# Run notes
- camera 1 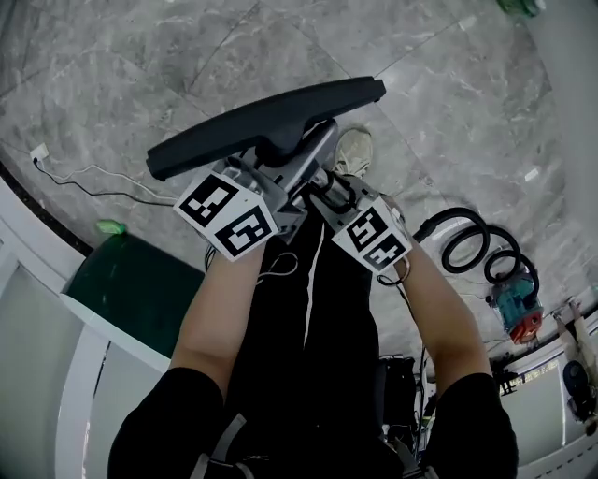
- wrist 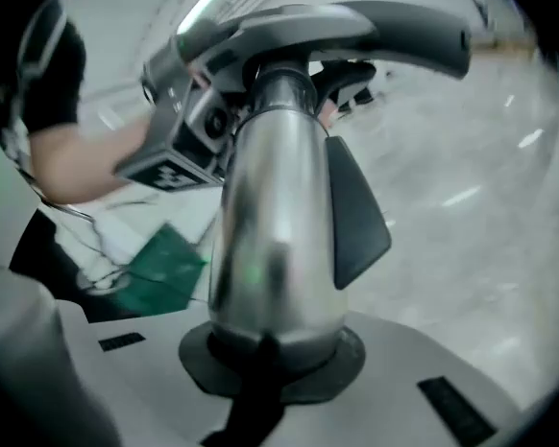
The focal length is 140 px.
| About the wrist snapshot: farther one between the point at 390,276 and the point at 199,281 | The point at 199,281. |
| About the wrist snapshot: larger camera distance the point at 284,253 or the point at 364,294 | The point at 364,294. |
